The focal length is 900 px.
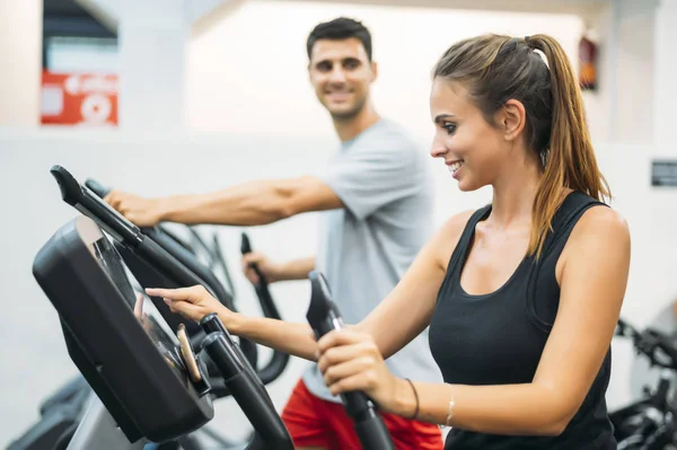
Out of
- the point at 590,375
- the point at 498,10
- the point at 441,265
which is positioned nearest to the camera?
the point at 590,375

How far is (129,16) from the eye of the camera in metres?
4.47

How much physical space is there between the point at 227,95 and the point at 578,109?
4.99m

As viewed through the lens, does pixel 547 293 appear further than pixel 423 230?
No

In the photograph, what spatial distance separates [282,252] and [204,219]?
7.58ft

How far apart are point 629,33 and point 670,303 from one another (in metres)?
1.55

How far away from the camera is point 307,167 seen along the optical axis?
4.39 meters

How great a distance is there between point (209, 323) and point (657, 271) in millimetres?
4026

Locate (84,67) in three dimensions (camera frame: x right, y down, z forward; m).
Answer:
(-2.16, -1.34, 7.67)

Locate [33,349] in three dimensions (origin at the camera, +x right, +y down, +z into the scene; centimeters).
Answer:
(-144, 58, 426)

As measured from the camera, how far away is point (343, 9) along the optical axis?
618 cm

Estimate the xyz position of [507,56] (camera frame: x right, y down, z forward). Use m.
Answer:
(0.27, -0.27, 1.46)

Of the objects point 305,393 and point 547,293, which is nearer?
point 547,293

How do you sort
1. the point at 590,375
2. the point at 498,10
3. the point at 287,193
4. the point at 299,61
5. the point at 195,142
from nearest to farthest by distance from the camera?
the point at 590,375
the point at 287,193
the point at 195,142
the point at 498,10
the point at 299,61

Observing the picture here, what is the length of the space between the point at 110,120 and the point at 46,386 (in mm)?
3041

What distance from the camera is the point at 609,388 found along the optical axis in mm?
4672

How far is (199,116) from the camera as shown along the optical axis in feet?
20.6

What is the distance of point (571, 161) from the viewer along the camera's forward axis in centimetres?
143

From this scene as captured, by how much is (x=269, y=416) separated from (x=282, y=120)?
525 cm

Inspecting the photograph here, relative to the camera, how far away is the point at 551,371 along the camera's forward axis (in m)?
1.21

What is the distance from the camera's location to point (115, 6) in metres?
4.46

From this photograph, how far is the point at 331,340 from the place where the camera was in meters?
0.95

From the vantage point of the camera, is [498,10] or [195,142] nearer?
[195,142]
